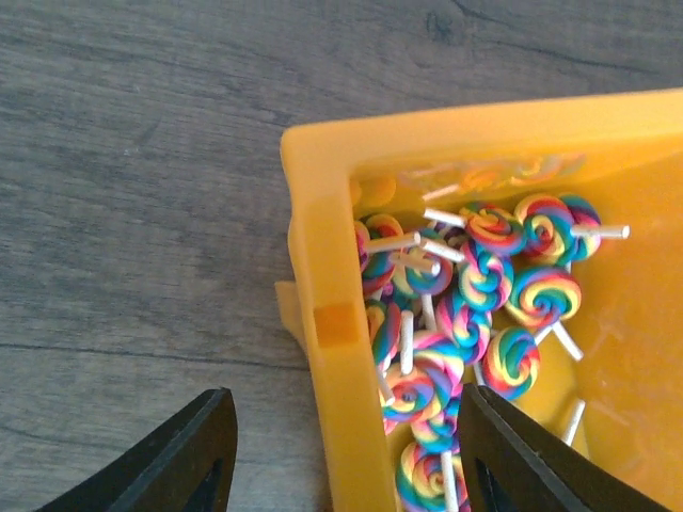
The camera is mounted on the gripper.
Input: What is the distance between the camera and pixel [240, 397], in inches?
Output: Pixel [240, 397] sits about 5.5in away.
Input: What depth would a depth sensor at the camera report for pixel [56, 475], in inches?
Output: Approximately 5.0in.
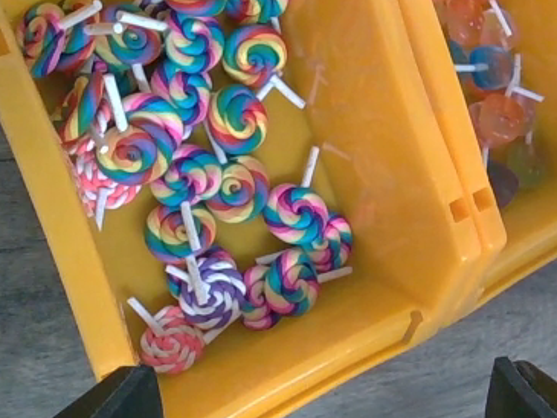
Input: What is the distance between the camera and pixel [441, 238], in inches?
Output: Pixel [441, 238] sits about 7.7in away.
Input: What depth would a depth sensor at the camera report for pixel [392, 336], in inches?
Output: Approximately 9.1in.
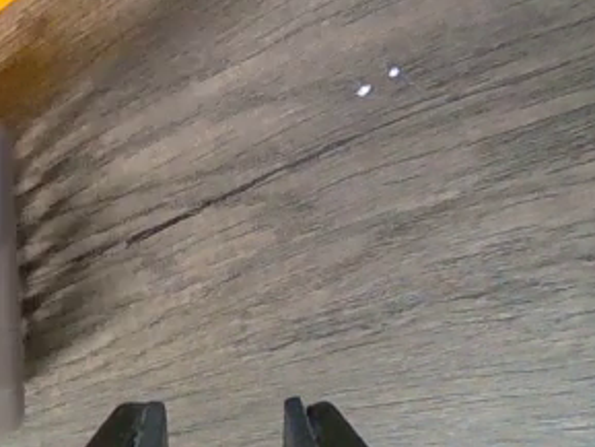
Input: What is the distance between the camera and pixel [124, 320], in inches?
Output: Pixel [124, 320] sits about 8.9in away.
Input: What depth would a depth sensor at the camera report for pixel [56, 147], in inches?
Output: Approximately 9.4in.
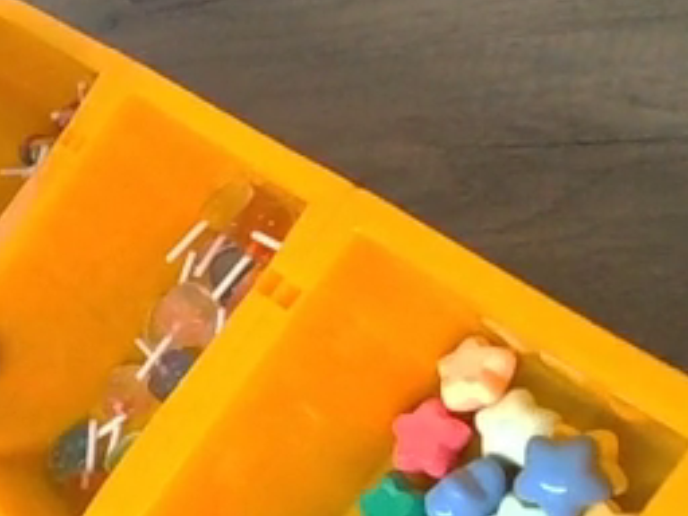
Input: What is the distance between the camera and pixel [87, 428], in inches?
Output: Pixel [87, 428] sits about 15.8in away.
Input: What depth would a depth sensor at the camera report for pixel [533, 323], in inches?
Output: Approximately 9.7in.
